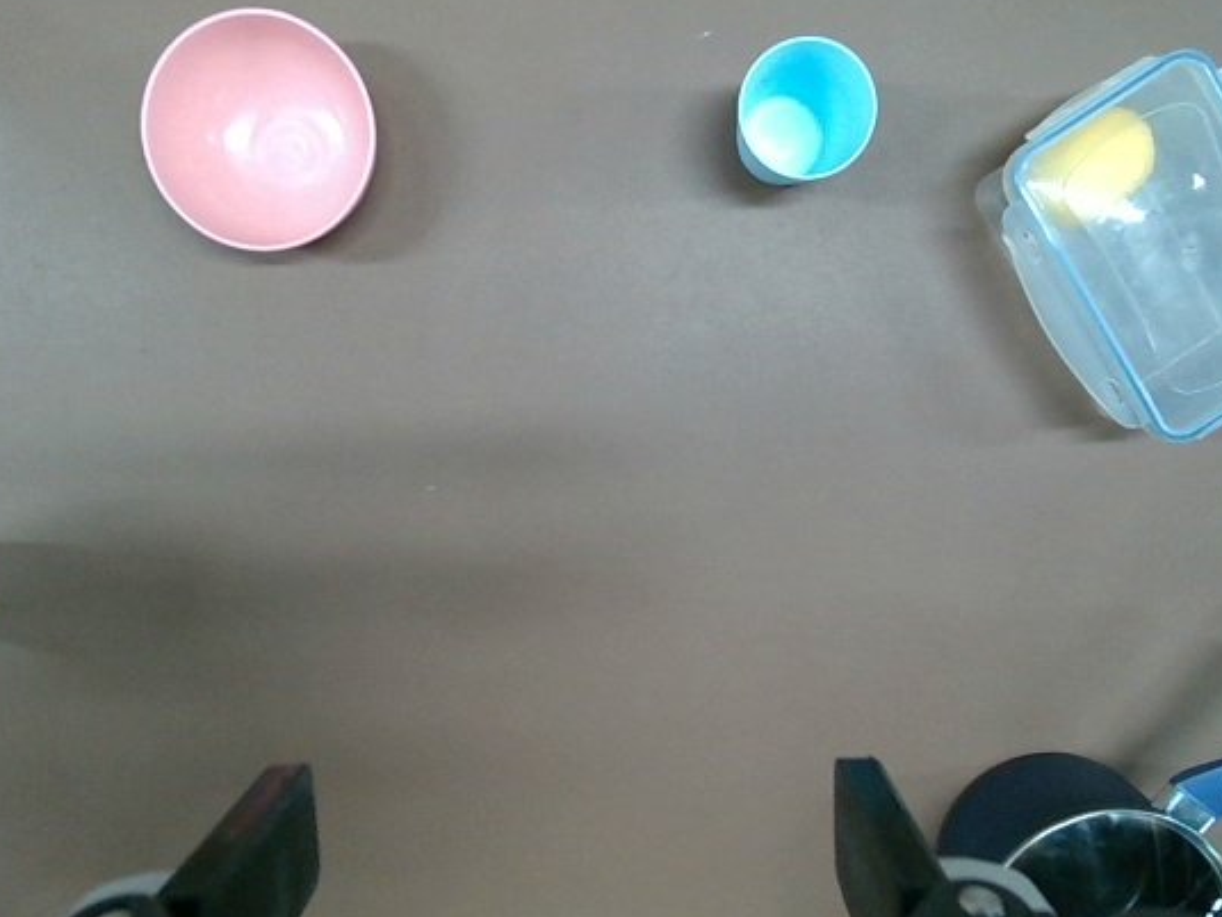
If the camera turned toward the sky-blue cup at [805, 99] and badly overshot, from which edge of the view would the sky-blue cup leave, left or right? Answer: Left.
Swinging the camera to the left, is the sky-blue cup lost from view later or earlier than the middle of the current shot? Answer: Earlier.
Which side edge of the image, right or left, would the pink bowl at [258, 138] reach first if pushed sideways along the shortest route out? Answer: Left.
